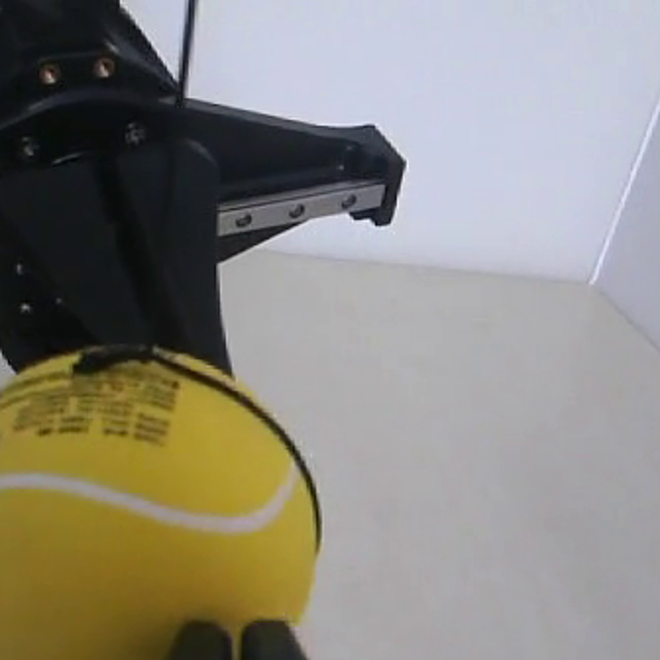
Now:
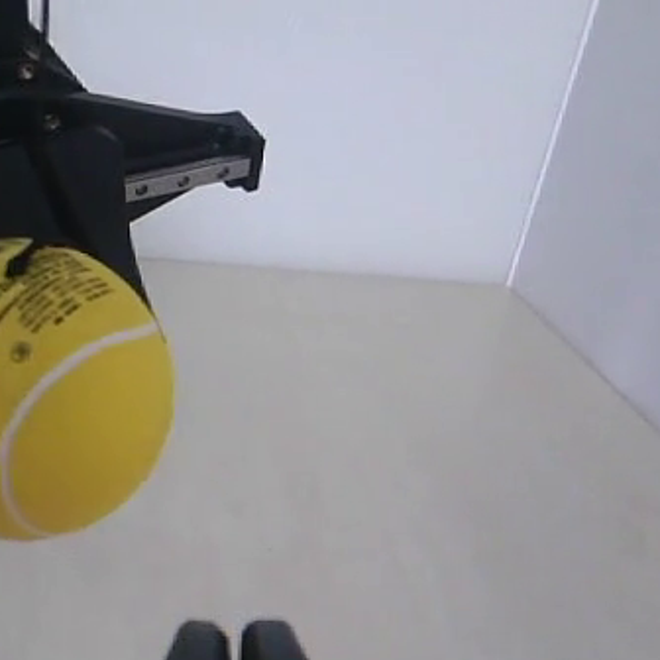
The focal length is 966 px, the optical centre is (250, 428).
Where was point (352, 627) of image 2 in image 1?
[441, 658]
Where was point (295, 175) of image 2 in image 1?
hidden
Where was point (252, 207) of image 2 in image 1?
hidden
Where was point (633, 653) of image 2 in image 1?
out of view
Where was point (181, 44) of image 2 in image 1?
[260, 24]
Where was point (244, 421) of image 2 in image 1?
[319, 425]
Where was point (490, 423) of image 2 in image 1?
[578, 434]
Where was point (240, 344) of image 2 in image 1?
[313, 341]
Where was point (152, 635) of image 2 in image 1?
out of view
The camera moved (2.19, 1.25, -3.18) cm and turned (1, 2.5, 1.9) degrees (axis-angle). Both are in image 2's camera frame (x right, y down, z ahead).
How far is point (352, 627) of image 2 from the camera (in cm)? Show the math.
In image 1: (441, 658)
Lens distortion: small
With the camera's turn undone = (441, 658) rotated by (-1, -2.5, -1.9) degrees = (406, 668)
Parallax in x = 406 - 352 = 54 px
Pixels from centre = 406 - 250 = 156 px
Depth = (focal length * move right - pixels from centre * move ahead) / parallax = (966 * 2.19 - 156 * (-3.18)) / 54 = (2115.54 - (-496.08)) / 54 = 2611.62 / 54 = 48.4 cm
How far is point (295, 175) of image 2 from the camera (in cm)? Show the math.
In image 1: hidden, so can't triangulate
Depth by eye ~ 89.8 cm
